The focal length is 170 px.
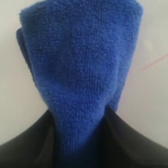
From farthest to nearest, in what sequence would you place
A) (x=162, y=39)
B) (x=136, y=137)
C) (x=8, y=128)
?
(x=8, y=128), (x=162, y=39), (x=136, y=137)

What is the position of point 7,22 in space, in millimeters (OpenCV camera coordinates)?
(-70, -56, 155)

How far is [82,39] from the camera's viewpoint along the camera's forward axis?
86 millimetres

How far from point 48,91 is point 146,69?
0.250 ft

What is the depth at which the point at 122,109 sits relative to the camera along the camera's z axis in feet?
0.459

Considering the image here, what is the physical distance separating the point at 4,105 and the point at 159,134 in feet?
0.461

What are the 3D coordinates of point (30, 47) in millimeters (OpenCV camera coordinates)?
(-29, -20, 92)

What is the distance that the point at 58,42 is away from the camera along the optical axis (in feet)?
0.291

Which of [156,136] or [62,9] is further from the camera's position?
[156,136]

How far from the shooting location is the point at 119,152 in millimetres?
69

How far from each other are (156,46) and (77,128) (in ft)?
0.269

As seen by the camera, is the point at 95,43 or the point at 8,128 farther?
the point at 8,128

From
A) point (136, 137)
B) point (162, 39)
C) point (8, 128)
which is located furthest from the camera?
point (8, 128)

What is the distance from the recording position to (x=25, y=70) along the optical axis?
15.8cm

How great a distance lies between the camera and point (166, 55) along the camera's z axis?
12.4 cm

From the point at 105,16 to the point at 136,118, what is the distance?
8.4 centimetres

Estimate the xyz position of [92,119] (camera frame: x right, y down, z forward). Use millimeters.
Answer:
(4, 19, 93)

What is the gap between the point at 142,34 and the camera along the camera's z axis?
0.415 feet

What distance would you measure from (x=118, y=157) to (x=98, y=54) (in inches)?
1.92

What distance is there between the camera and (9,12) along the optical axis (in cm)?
15.3

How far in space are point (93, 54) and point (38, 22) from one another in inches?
1.29

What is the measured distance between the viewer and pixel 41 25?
0.087 m
